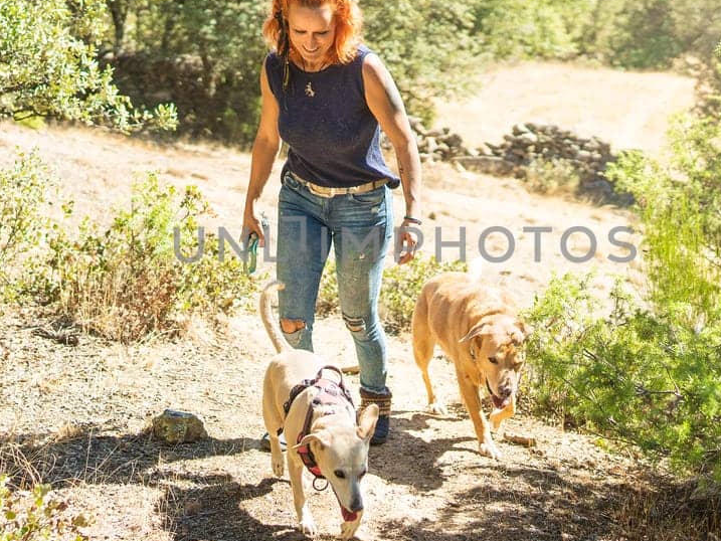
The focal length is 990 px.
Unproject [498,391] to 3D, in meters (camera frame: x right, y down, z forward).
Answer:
(0.73, 0.64, 5.24)

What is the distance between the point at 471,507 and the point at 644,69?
37802 mm

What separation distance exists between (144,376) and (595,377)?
2.80 m

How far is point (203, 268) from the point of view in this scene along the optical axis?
721 centimetres

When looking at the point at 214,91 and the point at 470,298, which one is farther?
the point at 214,91

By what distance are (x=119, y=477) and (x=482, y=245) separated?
28.8 ft

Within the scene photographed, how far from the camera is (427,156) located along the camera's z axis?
22.0 m

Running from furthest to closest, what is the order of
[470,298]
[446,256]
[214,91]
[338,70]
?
[214,91], [446,256], [470,298], [338,70]

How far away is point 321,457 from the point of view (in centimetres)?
409

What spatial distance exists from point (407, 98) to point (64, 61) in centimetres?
1657

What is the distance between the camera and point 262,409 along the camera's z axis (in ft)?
15.6

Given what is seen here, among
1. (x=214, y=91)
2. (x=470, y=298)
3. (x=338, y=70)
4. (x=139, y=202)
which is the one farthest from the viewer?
(x=214, y=91)

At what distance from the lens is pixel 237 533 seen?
4.38 metres

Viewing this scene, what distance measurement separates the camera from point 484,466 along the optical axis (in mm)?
5426

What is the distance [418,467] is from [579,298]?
1366mm

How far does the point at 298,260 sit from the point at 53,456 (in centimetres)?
158

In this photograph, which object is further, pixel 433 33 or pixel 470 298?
pixel 433 33

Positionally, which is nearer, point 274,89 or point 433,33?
point 274,89

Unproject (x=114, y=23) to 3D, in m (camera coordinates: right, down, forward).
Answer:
(-5.20, -5.24, 21.04)

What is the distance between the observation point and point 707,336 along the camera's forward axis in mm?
4650

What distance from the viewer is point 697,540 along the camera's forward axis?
4.64m

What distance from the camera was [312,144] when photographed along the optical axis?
448cm

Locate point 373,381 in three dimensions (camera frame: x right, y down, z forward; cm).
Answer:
(7, 57, 510)
